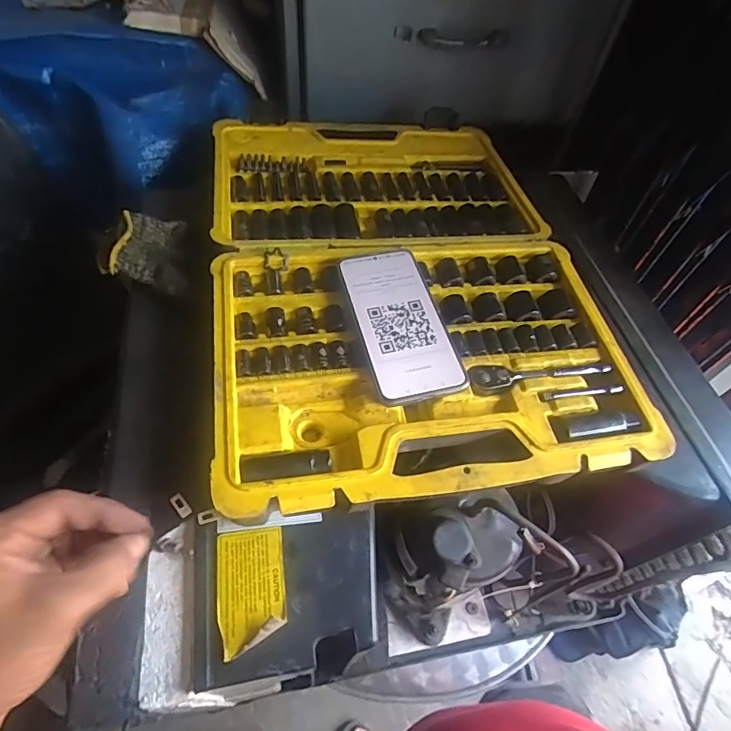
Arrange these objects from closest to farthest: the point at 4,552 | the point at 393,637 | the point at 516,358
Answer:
1. the point at 4,552
2. the point at 516,358
3. the point at 393,637

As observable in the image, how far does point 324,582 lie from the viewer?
340mm

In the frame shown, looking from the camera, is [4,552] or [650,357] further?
[650,357]

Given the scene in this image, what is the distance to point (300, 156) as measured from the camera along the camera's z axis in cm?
58.5

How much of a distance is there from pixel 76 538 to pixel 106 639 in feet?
0.224

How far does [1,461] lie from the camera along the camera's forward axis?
33.27 inches

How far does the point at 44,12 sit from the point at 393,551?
0.824 meters

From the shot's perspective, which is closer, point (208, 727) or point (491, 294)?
point (491, 294)

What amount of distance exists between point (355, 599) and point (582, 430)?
221mm

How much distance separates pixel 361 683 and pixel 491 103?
0.845 m

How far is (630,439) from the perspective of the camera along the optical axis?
1.254 feet

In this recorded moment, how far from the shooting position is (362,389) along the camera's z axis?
1.307 ft

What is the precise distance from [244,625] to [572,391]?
1.039ft

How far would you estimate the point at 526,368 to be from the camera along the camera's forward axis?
0.420 meters

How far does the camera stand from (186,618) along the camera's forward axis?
32.6cm

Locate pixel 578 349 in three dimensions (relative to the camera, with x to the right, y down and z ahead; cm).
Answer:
(19.5, -1.5, 44.0)

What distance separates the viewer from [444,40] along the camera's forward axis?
2.144 feet

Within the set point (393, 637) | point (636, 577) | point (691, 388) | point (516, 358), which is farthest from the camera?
point (393, 637)

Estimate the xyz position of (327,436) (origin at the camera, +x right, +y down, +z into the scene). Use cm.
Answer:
(-3.0, 5.6, 38.0)

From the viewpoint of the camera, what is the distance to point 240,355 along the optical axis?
1.301 ft

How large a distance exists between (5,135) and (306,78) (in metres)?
0.407

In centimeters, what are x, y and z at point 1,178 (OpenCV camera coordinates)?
(-50.2, -25.8, 66.2)

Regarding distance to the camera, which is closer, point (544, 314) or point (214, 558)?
point (214, 558)
